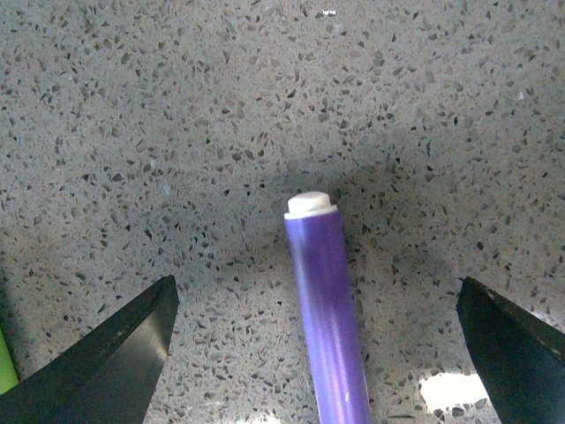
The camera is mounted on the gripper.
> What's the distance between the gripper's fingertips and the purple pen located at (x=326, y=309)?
approx. 7 millimetres
